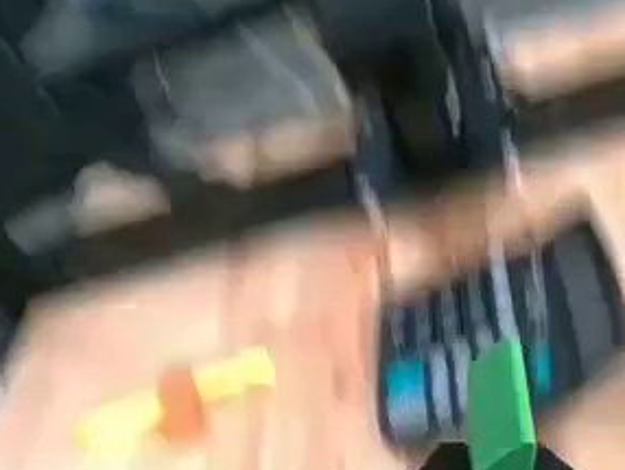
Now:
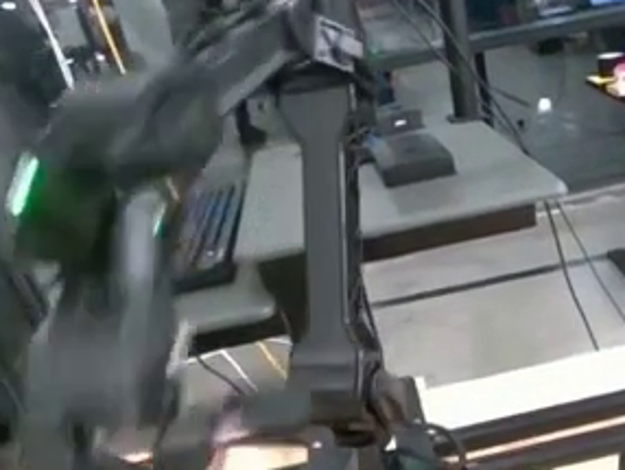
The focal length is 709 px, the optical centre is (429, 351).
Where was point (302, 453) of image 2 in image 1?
[349, 137]
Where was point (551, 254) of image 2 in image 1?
out of view
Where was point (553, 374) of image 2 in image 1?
out of view
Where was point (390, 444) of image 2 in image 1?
[454, 104]
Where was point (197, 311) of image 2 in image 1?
out of view
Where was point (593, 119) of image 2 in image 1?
out of view
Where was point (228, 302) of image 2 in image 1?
out of view
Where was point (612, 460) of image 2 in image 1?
out of view
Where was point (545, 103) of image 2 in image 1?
out of view
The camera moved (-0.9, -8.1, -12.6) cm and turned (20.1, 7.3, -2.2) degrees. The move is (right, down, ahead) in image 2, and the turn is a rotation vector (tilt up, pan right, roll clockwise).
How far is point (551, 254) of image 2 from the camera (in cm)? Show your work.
Match in image 1: out of view, so can't triangulate
Depth ≈ 315.0 cm
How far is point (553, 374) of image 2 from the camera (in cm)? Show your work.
Match in image 1: out of view, so can't triangulate
Depth ≈ 80.5 cm
